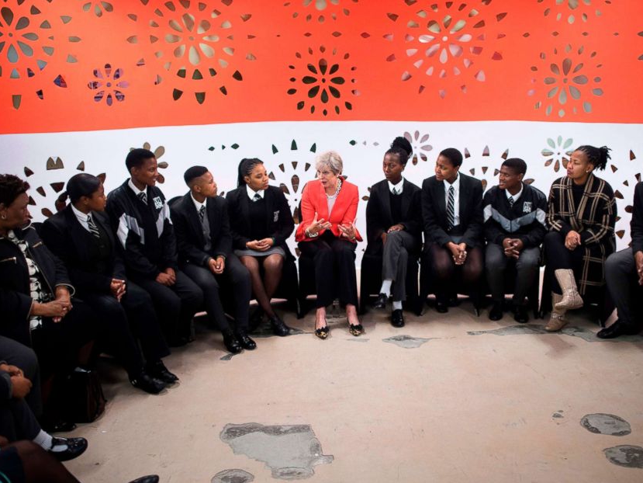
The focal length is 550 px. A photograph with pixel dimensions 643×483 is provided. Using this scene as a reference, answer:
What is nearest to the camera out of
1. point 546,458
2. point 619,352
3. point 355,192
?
point 546,458

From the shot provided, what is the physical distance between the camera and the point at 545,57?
4911 millimetres

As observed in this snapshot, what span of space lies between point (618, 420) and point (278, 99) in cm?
357

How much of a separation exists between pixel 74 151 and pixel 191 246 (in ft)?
4.76

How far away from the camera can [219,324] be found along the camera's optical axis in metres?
3.71

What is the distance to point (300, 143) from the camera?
4.93m

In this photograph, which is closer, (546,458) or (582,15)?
(546,458)

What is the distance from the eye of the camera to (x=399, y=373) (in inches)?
128

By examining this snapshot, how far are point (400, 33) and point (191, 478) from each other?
402 centimetres

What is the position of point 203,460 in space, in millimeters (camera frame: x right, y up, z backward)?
(-522, -971, -2427)

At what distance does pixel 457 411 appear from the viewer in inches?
110

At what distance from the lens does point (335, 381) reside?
3183mm

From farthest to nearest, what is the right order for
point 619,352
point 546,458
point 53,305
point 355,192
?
1. point 355,192
2. point 619,352
3. point 53,305
4. point 546,458

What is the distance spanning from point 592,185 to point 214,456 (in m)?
3.18

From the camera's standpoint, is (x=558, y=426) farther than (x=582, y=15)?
No

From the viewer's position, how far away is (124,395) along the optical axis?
3080mm

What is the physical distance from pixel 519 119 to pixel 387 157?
59.6 inches

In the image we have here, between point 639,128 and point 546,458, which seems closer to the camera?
point 546,458

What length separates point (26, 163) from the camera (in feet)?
14.3

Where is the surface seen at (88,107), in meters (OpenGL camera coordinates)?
(-1.88, 1.08, -4.45)

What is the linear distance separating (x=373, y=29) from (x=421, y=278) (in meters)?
2.27

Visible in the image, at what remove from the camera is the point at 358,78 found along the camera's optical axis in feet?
16.1

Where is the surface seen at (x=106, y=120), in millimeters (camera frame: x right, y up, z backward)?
(-1754, 985, -4507)
